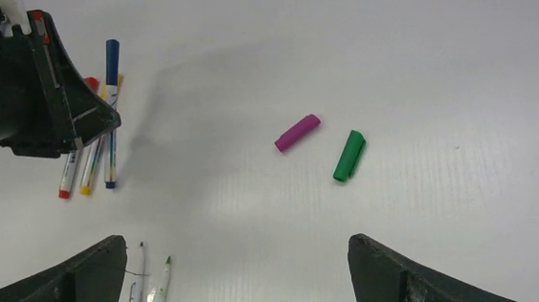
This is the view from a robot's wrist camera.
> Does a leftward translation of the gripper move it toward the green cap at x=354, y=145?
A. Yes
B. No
B
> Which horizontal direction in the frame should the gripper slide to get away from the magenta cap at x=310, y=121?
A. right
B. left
B
